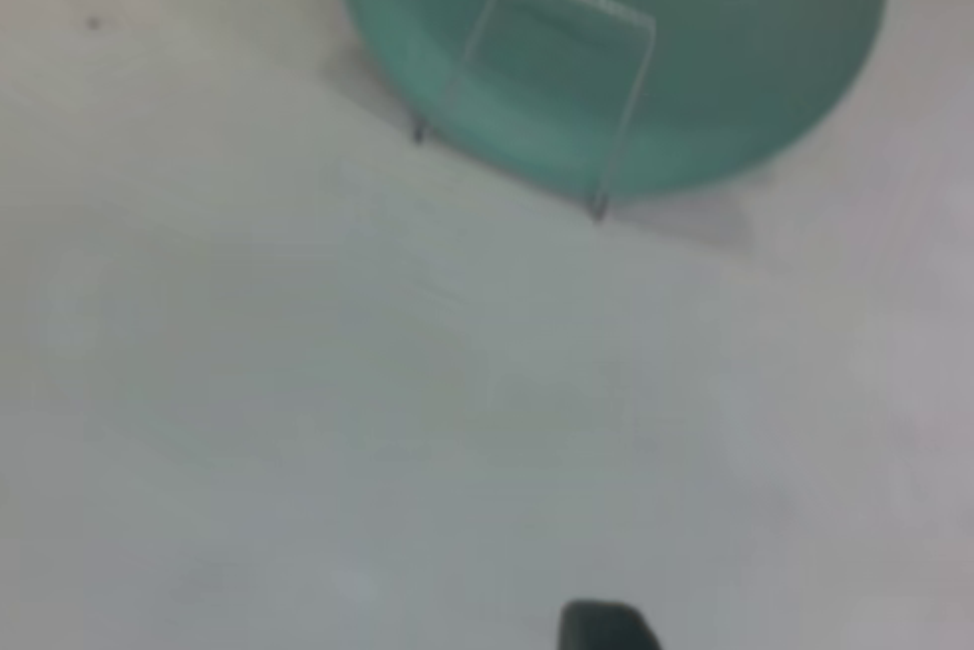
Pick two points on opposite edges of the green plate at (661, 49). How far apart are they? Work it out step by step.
Real span ≈ 19.4 cm
Edge pixels: (372, 49), (869, 49)
Span in pixels = 869 − 372 = 497 px
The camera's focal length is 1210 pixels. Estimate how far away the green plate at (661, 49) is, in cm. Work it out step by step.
Depth = focal length × real span ÷ span in pixels = 1210 × 19.4 ÷ 497 = 47.2 cm
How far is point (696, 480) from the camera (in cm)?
47.0
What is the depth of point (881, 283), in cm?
52.3
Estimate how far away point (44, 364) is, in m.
0.458
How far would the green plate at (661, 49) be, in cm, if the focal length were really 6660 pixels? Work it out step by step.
Depth = focal length × real span ÷ span in pixels = 6660 × 19.4 ÷ 497 = 260.0 cm
